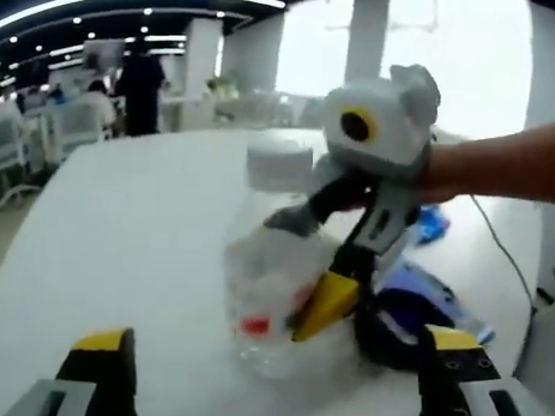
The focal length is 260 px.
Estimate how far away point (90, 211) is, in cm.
36.8
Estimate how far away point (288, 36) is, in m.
3.67
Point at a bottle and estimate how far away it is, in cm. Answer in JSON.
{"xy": [271, 263], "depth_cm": 12.5}
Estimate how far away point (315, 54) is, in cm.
329.4
